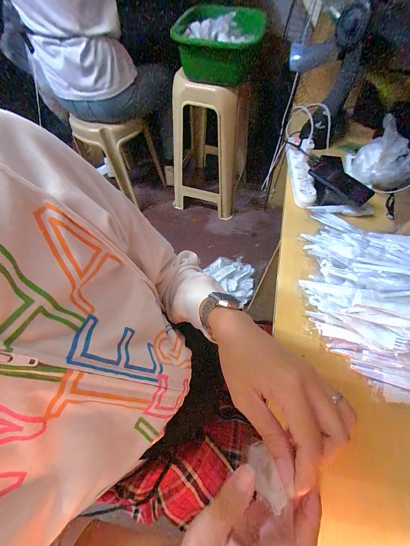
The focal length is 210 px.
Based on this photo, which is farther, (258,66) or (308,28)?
(258,66)

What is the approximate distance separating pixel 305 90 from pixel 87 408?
3.275 ft

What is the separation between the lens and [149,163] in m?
1.302

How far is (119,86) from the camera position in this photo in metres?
0.835

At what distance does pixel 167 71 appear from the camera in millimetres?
884

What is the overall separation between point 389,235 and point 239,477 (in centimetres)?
50.7

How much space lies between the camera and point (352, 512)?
27.9 cm

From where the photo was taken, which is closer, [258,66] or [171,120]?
[258,66]

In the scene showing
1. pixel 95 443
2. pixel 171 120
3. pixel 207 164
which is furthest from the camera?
pixel 207 164

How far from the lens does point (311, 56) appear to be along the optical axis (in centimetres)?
62.3

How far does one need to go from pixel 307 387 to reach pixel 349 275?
340mm

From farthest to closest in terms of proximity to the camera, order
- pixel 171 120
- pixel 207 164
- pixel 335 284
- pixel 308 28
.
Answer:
1. pixel 207 164
2. pixel 171 120
3. pixel 308 28
4. pixel 335 284

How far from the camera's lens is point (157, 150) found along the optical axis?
3.972 ft

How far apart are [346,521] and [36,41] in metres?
1.439

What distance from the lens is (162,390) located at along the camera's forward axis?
21.1 centimetres

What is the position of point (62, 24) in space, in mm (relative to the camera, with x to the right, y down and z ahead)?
(-430, -745, 719)

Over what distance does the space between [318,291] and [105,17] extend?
1.143 metres

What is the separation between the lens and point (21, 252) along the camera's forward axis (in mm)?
147

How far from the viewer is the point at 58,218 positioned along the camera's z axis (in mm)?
167

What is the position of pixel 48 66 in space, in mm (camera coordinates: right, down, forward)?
(-553, -728, 837)

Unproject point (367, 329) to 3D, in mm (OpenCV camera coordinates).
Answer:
(284, 103, 355)

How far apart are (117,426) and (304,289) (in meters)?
0.392
